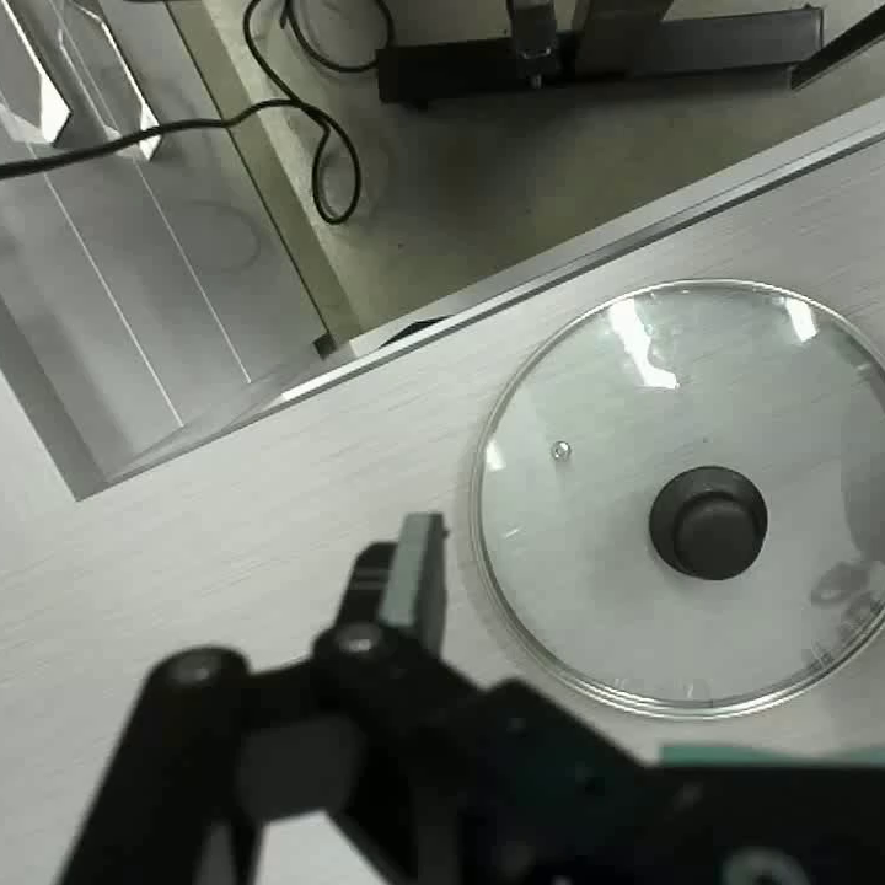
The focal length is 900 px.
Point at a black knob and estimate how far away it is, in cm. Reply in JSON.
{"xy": [709, 511], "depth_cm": 45.0}
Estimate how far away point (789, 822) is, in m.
0.088
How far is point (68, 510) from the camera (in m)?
0.524
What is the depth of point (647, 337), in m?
0.482
